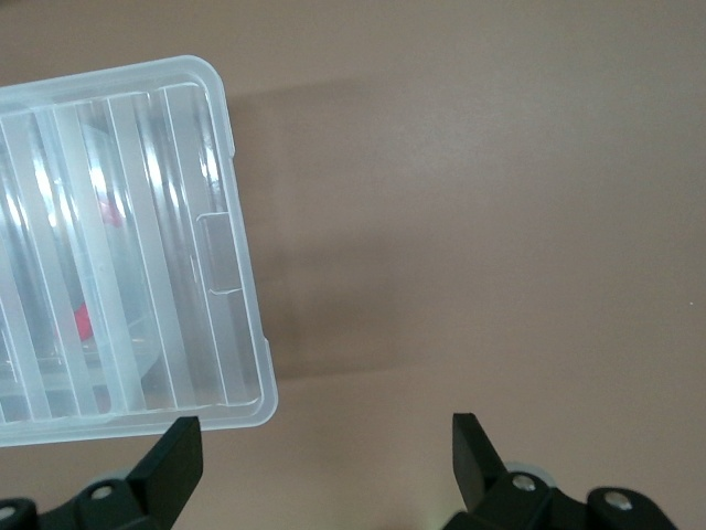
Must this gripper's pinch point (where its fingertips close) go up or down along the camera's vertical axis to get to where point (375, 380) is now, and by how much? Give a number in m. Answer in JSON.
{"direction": "down", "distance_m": 0.112}

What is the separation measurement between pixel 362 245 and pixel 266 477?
1.347 ft

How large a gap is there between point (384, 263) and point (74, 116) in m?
0.434

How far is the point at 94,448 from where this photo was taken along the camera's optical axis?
69.9cm

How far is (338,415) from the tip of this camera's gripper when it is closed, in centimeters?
52.5

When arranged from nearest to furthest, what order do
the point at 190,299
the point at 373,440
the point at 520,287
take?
the point at 190,299 < the point at 520,287 < the point at 373,440

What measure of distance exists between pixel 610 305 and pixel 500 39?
1.288ft

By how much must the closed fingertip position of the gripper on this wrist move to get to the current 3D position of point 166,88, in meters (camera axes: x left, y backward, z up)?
(0.190, -0.284, 0.248)

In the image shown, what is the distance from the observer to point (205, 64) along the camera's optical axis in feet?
1.311

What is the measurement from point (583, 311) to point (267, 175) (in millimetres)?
487

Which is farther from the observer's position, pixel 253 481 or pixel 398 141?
pixel 253 481

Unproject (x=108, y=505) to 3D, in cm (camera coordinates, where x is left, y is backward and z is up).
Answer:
(5.8, -9.9, -5.6)

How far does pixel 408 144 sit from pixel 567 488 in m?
0.576

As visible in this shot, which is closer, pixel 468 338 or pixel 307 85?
pixel 307 85

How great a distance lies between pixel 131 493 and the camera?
106 mm

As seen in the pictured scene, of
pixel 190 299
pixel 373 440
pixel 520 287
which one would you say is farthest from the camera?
pixel 373 440

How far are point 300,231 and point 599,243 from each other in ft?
1.366

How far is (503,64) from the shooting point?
0.553 metres

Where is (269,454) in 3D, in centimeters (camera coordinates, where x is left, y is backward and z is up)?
(13.8, -68.1, -30.0)

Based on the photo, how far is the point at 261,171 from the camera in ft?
1.975

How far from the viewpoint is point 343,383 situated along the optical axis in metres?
0.650

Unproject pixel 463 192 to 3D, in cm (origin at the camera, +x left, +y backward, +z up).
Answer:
(-14.8, -58.6, 10.2)

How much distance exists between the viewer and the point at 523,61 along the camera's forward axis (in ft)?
1.806

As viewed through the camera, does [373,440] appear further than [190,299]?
Yes

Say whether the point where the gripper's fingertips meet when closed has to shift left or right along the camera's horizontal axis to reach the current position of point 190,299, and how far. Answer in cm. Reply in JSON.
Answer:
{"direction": "left", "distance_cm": 20.9}

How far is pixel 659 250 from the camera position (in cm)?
58.0

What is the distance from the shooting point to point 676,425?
24.55 inches
